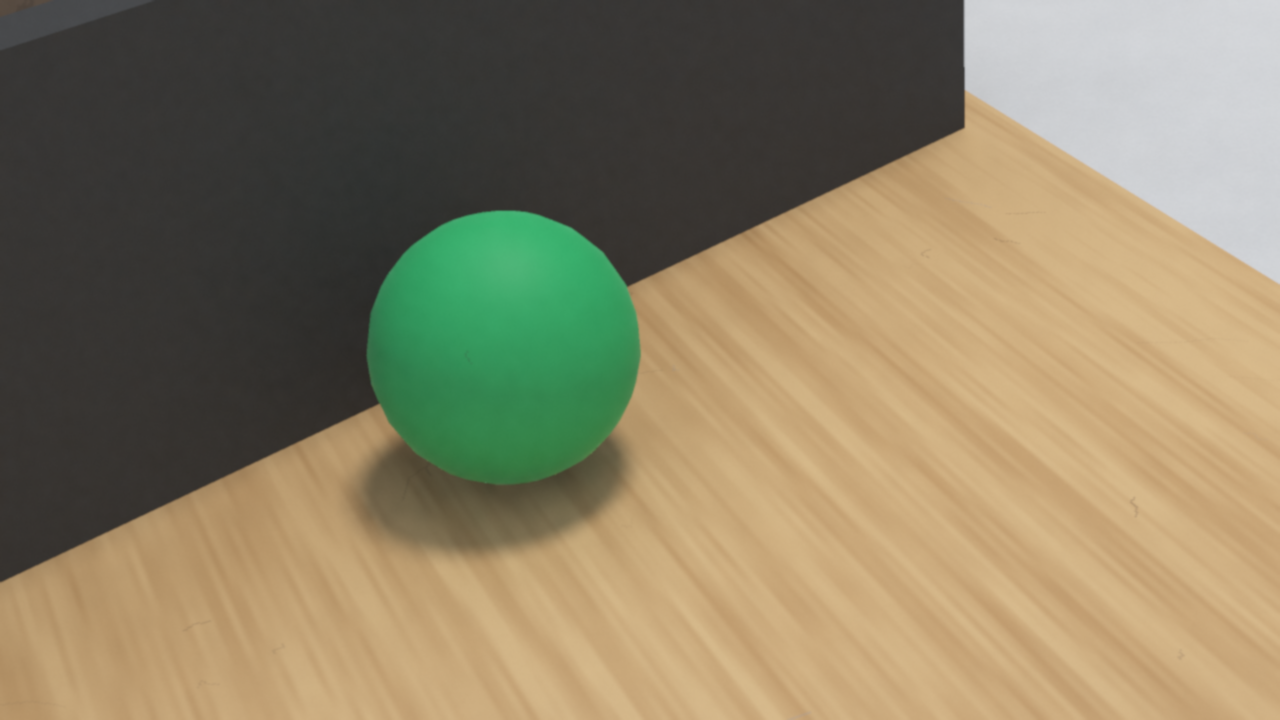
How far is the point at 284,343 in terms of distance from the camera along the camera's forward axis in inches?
12.65

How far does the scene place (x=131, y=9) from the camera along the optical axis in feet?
0.938

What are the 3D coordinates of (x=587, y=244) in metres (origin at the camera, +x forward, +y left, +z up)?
(0.303, 0.008, 0.017)

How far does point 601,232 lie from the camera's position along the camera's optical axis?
0.358 m

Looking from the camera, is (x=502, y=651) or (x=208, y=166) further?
(x=208, y=166)

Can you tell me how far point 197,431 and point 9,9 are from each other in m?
0.074

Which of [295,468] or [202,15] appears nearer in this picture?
[202,15]

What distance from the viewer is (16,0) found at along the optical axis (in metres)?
0.331

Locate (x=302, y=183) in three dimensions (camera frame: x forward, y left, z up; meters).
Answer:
(0.314, 0.050, 0.026)

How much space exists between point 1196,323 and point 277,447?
0.147 meters

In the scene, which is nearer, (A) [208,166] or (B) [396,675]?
(B) [396,675]

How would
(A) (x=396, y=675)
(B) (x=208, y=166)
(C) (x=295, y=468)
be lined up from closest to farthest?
1. (A) (x=396, y=675)
2. (B) (x=208, y=166)
3. (C) (x=295, y=468)

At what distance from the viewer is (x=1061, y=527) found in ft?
0.960

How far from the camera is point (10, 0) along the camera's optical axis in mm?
330

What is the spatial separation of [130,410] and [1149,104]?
0.214m

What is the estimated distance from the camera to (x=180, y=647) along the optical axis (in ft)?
0.935

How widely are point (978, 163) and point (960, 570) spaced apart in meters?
0.132

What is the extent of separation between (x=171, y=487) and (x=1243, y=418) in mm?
160

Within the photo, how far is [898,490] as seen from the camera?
0.997 ft

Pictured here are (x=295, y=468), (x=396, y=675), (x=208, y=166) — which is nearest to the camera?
(x=396, y=675)

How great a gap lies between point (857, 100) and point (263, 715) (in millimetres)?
175

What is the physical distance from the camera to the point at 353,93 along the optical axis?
0.315 m

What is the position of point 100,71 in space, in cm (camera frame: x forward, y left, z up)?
(28.6, 7.3, 3.9)
